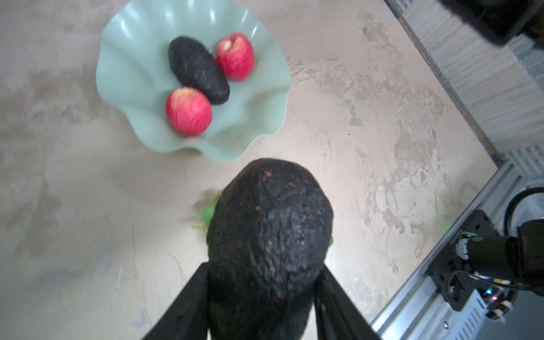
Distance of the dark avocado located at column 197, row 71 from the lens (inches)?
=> 9.5 inches
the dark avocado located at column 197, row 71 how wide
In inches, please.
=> 2.0 inches
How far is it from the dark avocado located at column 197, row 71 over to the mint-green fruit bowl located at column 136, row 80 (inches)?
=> 2.9 inches
